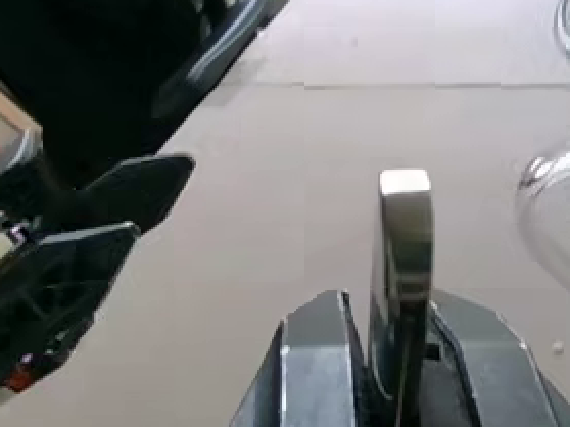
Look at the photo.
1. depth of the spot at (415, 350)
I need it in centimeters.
7.1
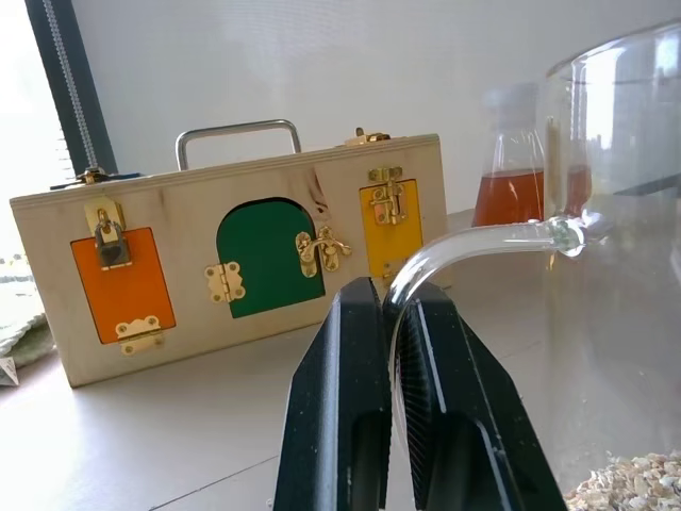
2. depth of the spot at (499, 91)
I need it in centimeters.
37.1
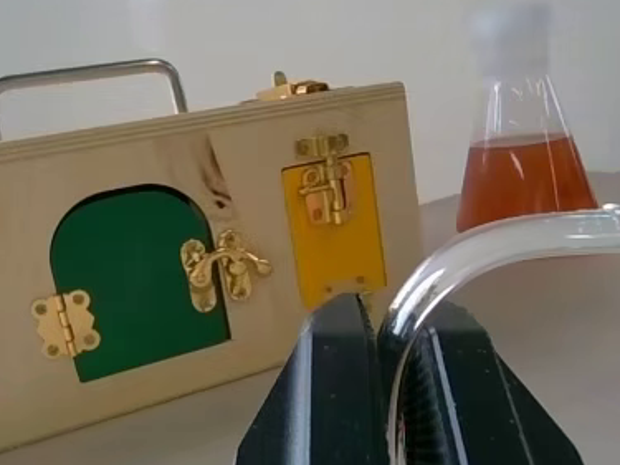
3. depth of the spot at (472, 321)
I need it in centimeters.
8.0
